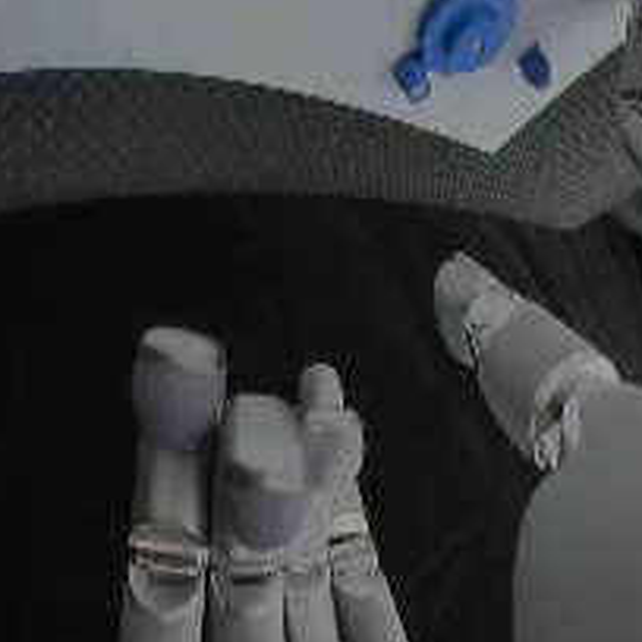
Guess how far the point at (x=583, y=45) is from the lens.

I'd estimate 27.3 cm.

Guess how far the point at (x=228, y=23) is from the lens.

I'd estimate 19.5 cm.

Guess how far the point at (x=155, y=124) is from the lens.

I'd estimate 23.0 cm.

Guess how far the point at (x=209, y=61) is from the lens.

I'd estimate 21.0 cm.

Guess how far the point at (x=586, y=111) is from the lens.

I'd estimate 36.6 cm.

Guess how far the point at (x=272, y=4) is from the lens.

I'd estimate 19.5 cm.

